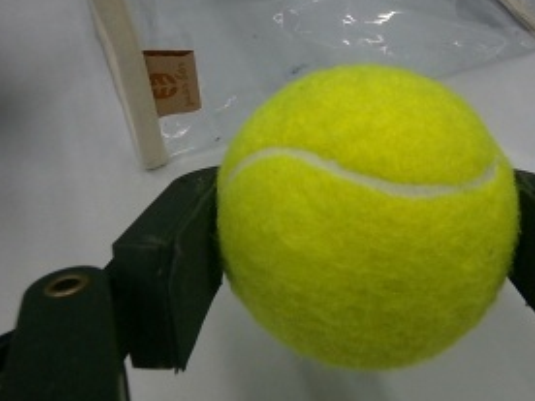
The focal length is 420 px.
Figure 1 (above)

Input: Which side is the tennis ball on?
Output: right
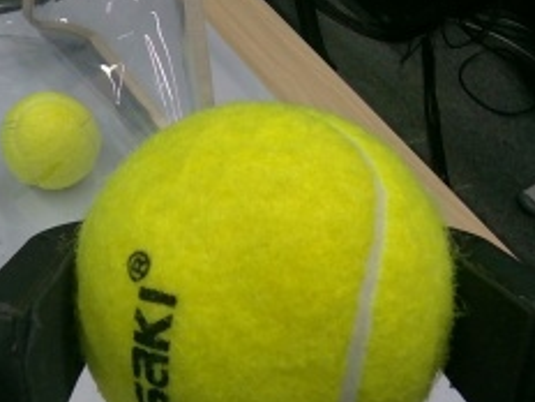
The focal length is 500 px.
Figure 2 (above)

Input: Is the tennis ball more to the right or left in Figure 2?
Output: left
